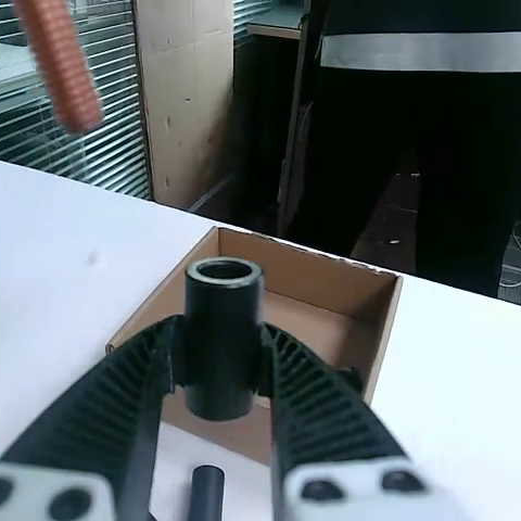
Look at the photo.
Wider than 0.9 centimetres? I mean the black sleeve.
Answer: Yes
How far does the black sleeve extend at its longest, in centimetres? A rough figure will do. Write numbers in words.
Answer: Five centimetres
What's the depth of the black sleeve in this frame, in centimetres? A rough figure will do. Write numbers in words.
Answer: Thirteen centimetres
